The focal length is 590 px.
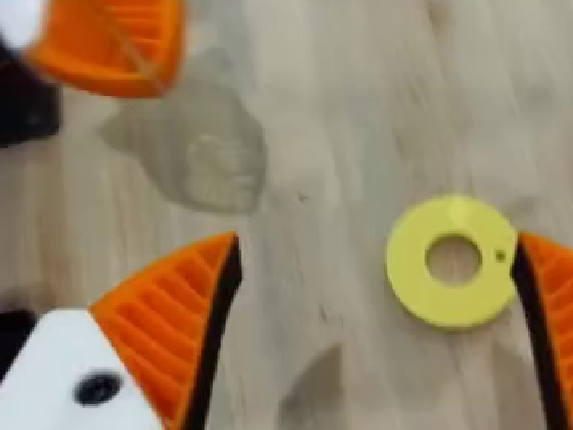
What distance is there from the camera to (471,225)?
14.82 inches

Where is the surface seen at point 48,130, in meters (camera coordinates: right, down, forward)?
(-0.175, -0.063, 0.468)

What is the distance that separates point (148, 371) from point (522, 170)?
336mm

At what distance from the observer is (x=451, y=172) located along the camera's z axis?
40.6 centimetres

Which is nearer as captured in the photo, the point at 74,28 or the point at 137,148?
the point at 74,28

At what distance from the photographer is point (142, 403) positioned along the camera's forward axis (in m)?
0.12

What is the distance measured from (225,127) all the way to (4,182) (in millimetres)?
170

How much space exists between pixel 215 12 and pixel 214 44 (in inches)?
1.15

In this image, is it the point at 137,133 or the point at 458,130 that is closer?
the point at 458,130

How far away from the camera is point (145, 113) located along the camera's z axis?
0.47 meters

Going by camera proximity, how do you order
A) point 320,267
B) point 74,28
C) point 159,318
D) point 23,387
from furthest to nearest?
point 320,267 > point 74,28 > point 159,318 > point 23,387

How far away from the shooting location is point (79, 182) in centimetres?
45.8

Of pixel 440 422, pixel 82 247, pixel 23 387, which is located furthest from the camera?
pixel 82 247

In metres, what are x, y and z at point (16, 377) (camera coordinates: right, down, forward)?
(-0.055, 0.034, 0.129)

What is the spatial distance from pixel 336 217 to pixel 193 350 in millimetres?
280

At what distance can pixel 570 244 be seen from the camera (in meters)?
0.38

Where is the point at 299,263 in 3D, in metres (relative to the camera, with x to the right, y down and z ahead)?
(0.010, 0.034, 0.407)

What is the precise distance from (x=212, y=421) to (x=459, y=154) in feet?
0.81

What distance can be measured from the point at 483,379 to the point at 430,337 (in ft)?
0.14

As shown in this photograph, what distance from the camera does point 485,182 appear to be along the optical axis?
0.40m

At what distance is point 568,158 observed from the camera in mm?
393

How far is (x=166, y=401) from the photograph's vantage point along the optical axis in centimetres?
12.6

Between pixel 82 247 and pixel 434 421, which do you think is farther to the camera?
pixel 82 247
